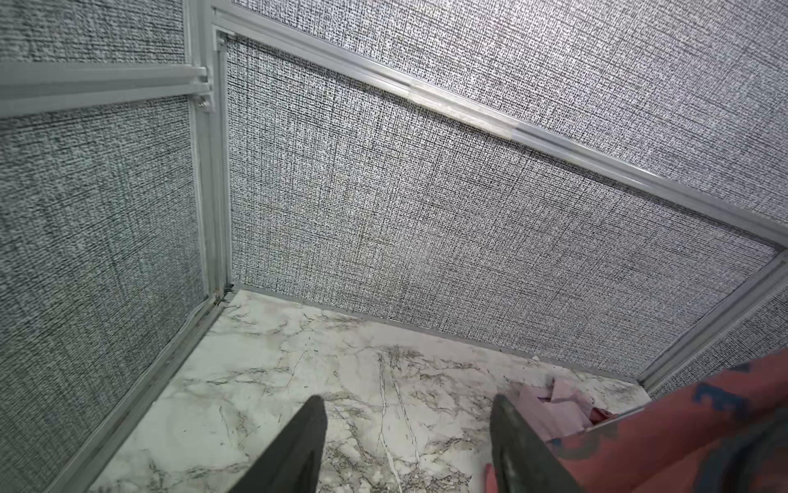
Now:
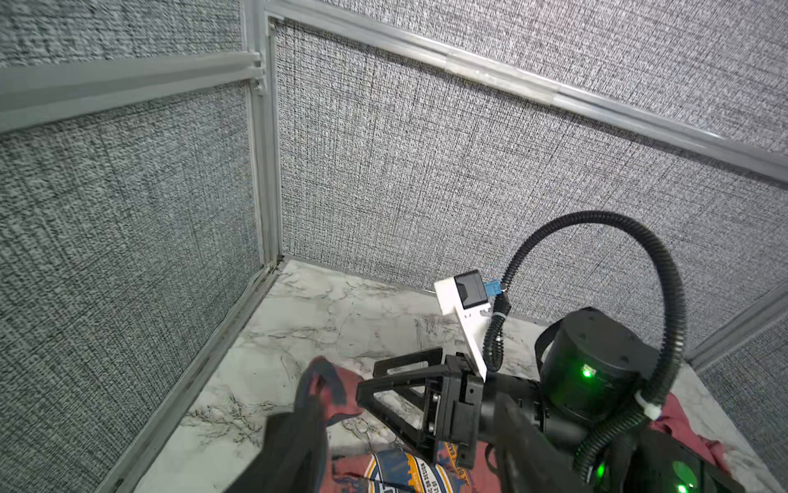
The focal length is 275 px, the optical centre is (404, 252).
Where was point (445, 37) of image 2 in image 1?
[407, 68]
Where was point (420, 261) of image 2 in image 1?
[384, 290]
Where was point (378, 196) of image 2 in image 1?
[339, 223]
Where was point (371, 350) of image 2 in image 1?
[328, 392]
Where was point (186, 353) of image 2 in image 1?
[96, 410]
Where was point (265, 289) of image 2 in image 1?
[207, 324]
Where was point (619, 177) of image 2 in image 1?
[575, 209]
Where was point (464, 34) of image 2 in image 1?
[427, 67]
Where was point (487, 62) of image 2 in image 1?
[450, 96]
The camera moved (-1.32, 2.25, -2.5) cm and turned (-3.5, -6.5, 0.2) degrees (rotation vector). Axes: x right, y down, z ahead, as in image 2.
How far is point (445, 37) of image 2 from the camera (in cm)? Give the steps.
In image 1: (407, 68)
Lens distortion: small, but non-square pixels can throw off triangulation
Depth by eye ≈ 45.4 cm
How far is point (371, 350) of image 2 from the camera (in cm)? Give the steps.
In image 1: (328, 392)
Lens distortion: small, but non-square pixels can throw off triangulation
Depth by eye ≈ 54.9 cm
